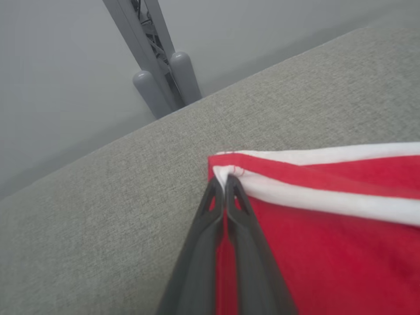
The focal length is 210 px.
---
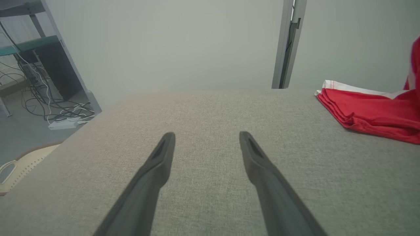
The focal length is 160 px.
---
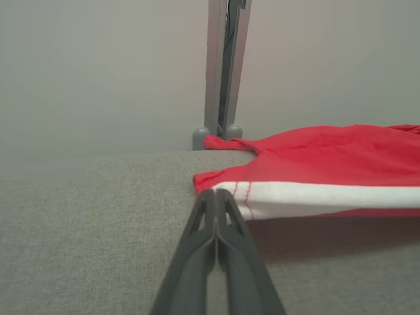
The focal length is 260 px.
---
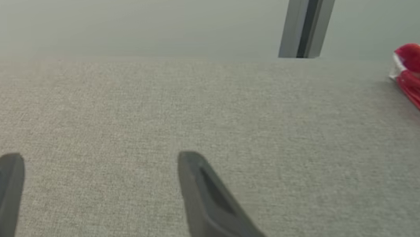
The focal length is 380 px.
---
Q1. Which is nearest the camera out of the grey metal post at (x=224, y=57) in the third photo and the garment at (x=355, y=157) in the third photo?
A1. The garment.

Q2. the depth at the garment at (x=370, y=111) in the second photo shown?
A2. 23.6 cm.

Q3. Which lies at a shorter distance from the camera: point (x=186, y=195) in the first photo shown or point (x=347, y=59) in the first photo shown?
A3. Point (x=186, y=195) in the first photo shown.

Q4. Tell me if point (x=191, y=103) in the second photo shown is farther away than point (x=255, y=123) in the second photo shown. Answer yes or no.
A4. Yes.

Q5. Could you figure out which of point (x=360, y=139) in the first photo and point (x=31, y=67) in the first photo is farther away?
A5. Point (x=31, y=67) in the first photo.

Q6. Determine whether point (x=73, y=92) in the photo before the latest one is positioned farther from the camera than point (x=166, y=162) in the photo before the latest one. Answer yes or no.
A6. Yes.

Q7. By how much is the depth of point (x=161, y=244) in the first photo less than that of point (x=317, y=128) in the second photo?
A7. 12.2 cm.

